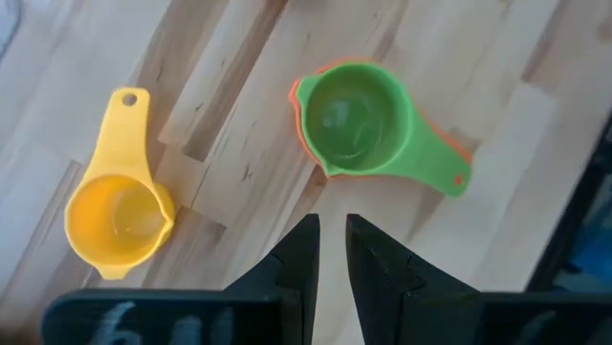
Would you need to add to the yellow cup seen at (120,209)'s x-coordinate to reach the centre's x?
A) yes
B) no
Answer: A
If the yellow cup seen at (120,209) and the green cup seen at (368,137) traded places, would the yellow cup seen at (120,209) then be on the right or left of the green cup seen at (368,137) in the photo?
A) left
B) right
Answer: B
